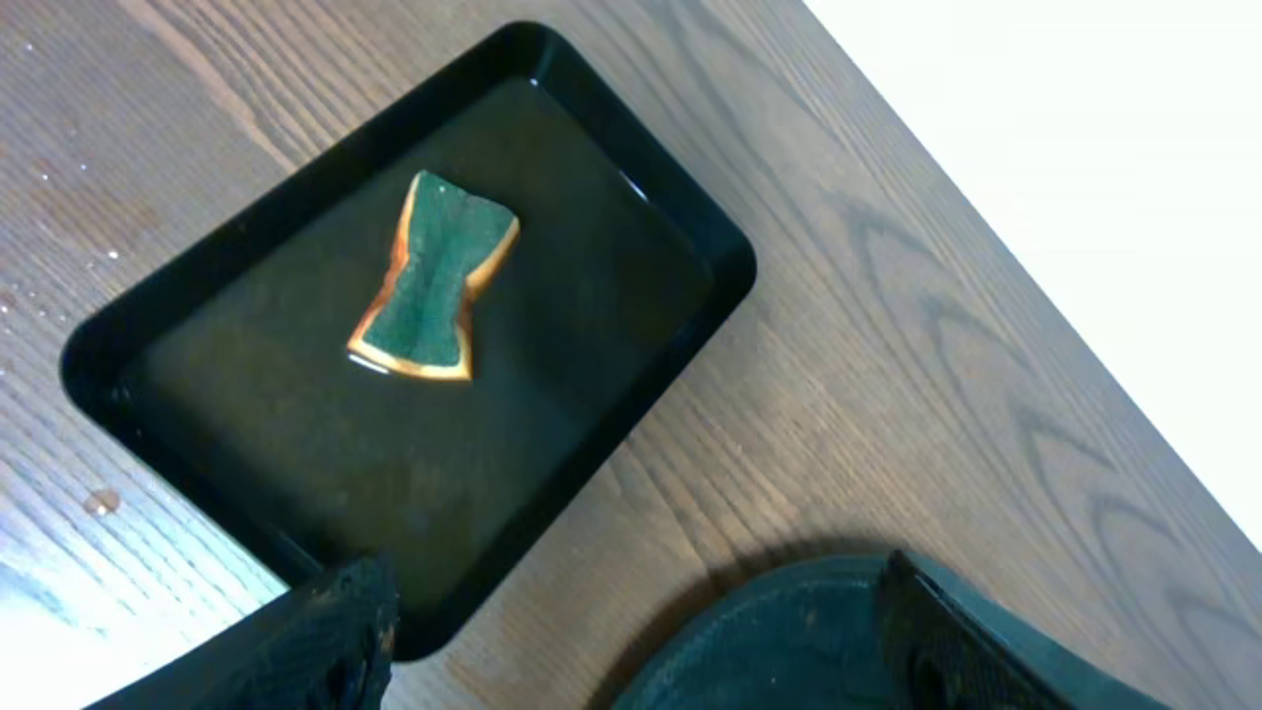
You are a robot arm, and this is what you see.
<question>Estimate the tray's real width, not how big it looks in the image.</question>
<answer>0.275 metres</answer>
